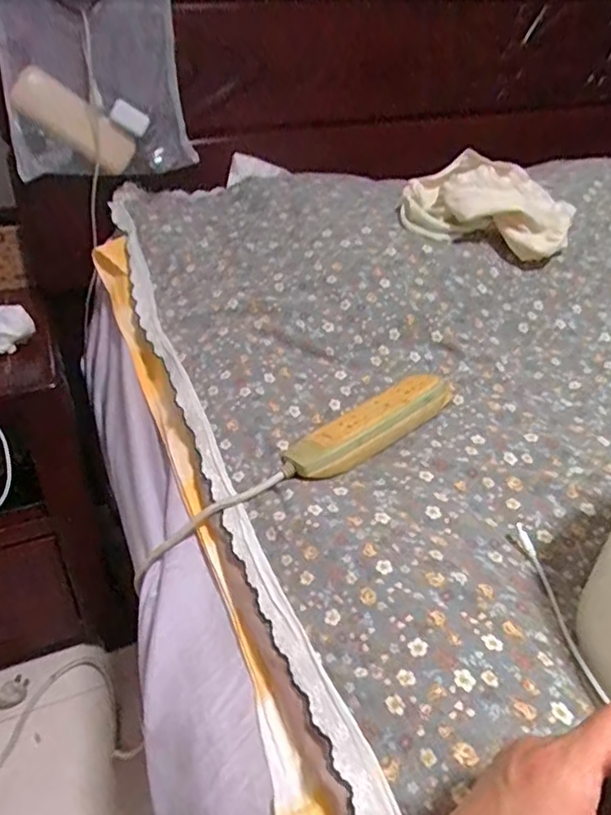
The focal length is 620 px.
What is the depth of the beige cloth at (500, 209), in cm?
76.6
